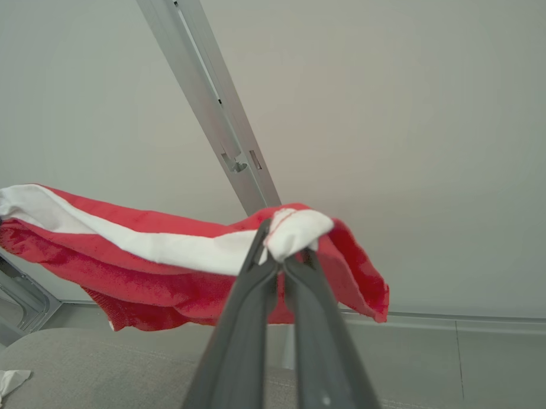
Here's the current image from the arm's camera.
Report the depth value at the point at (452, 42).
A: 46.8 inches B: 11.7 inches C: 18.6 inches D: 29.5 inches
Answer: B
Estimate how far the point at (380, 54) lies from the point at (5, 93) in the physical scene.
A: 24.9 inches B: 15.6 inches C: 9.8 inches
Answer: A
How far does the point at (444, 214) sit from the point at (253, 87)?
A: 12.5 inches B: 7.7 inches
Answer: A
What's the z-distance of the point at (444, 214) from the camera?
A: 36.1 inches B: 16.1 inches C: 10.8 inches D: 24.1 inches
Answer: B
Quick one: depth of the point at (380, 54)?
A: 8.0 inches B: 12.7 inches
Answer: B
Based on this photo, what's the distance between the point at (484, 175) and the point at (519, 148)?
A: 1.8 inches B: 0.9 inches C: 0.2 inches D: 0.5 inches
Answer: A
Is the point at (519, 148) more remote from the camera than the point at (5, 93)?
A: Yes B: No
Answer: B
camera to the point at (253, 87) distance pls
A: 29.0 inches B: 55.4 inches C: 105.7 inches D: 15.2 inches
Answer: D
